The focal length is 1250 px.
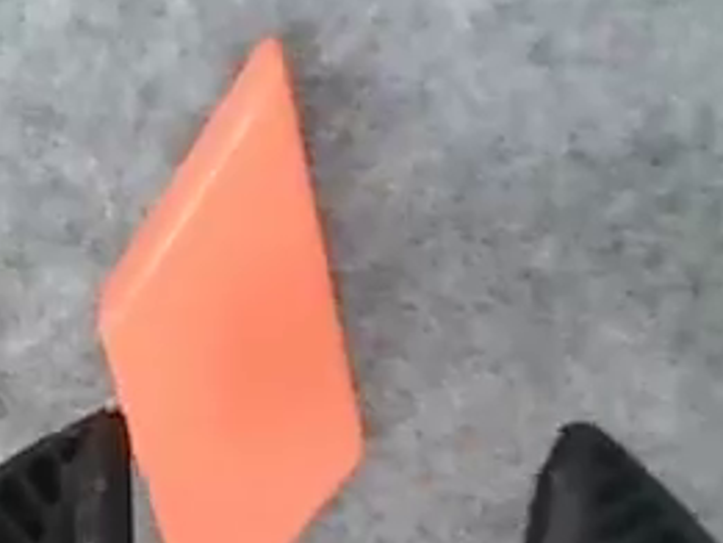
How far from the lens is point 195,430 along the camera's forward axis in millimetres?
138

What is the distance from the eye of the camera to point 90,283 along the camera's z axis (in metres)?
0.140

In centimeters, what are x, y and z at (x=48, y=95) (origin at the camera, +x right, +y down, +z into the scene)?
(-3.3, -1.9, 13.0)

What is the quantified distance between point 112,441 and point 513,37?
58mm

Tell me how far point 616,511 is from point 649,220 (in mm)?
42

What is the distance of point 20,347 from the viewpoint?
0.143m

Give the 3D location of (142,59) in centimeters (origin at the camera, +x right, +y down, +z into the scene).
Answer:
(-2.3, -2.2, 12.9)

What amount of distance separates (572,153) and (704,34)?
0.018m

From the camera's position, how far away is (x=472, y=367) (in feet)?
0.496

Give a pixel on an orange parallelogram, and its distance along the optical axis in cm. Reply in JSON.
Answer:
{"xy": [231, 339], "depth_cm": 13.5}

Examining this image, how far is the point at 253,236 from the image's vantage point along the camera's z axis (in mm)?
130

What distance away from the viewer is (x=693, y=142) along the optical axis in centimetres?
14.1

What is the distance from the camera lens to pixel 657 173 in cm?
14.3

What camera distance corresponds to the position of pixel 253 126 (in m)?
0.125
